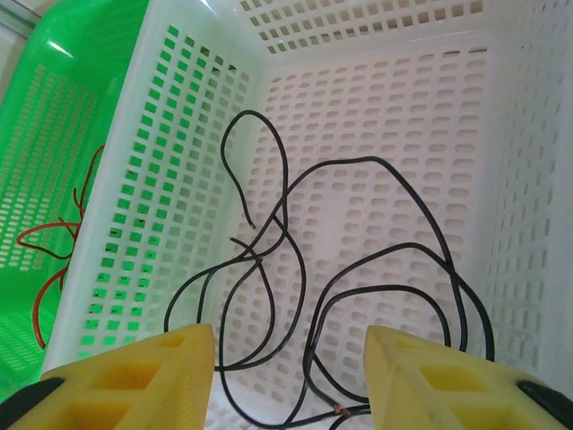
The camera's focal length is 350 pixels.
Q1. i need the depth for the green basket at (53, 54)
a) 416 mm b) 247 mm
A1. a

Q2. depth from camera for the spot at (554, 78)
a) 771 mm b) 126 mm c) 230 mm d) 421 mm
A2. b

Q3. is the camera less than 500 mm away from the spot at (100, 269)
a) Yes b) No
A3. a

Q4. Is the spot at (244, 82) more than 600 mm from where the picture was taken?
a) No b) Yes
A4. a

